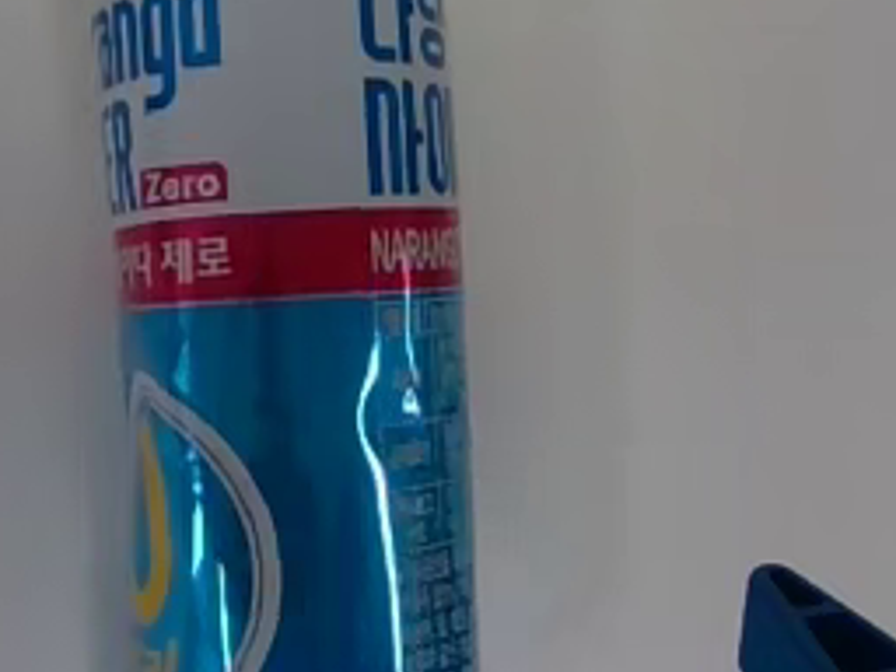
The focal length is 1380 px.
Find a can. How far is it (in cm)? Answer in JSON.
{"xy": [281, 397], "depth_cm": 17.8}
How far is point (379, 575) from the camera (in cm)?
17.8
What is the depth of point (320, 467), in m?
0.178
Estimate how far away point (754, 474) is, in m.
0.229
